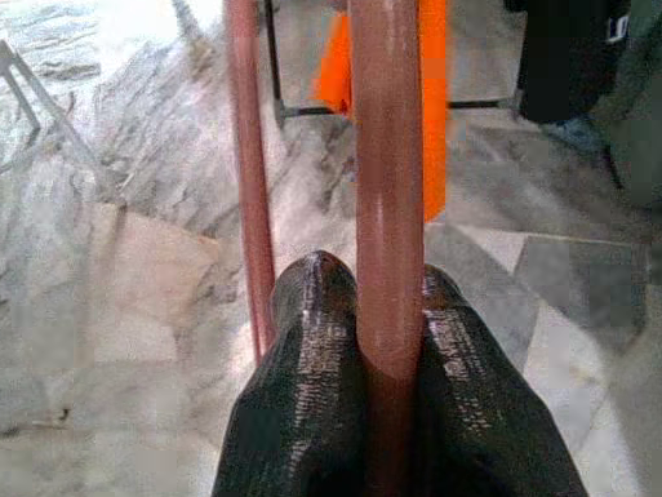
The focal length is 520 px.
### Work out how far the surface at (x=182, y=52) is from the camera's viewpoint. I need it in mm.
1469 mm

### how far away is the surface at (x=67, y=252) from the camera in this shot
I need it in mm.
1068 mm

### Is the surface at (x=173, y=316) less than 2000 mm out from the lens? Return a boolean.
True

### Estimate the distance between the camera and the surface at (x=62, y=256). I need it in mm.
1062 mm

### What's the range from the camera to the surface at (x=559, y=167), in mm?
1128 mm

